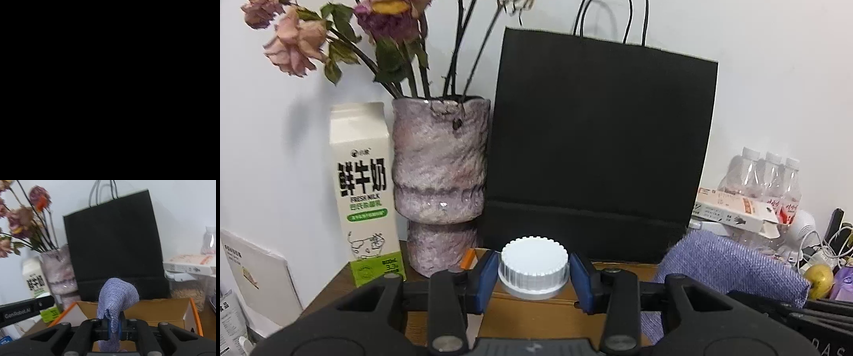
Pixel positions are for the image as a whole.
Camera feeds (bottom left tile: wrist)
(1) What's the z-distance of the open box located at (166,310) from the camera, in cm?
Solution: Around 32 cm.
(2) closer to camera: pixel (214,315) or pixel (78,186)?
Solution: Closer: pixel (214,315)
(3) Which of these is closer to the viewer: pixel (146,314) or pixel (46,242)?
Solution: It looks like pixel (146,314) is nearer.
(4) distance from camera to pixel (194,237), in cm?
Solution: It's 35 cm away.
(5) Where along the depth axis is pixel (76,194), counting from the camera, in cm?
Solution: Its depth is about 44 cm.
